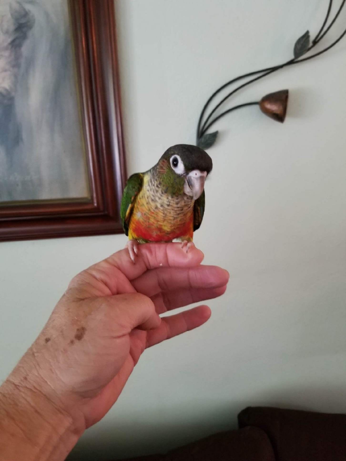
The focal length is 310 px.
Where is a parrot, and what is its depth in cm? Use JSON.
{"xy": [166, 198], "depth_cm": 24.2}
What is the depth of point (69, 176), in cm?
32.5
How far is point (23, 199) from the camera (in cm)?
32.7
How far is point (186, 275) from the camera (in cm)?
28.9
